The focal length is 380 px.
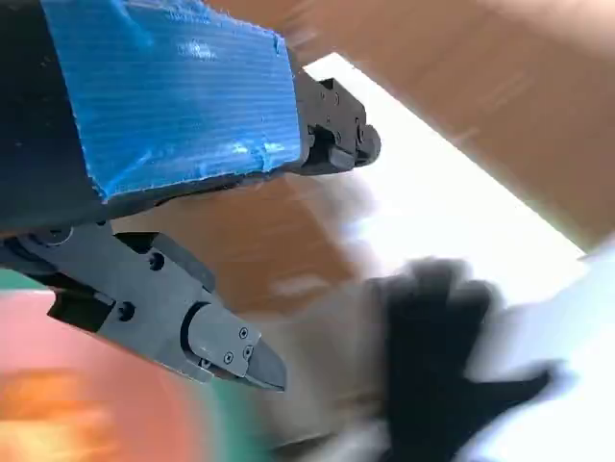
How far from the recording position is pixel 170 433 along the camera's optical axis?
0.310m

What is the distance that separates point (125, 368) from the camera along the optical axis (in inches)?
12.92

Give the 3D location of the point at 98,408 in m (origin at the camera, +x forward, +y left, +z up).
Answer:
(0.316, 0.176, -0.148)

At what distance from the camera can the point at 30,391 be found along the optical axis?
274mm

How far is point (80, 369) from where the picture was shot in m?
0.317

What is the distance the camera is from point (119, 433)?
31.0cm

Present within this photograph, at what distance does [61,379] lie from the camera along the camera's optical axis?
30.4cm

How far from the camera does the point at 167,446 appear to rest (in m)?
0.306

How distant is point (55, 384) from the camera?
0.967ft

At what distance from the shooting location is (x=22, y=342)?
0.924ft

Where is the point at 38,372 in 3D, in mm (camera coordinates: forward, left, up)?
(290, 208, -108)
